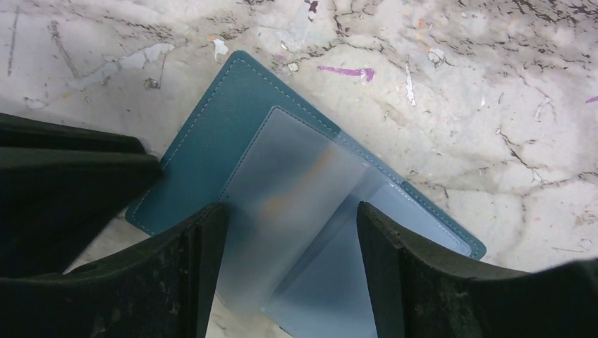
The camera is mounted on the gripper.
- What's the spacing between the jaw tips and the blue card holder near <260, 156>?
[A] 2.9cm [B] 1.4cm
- A
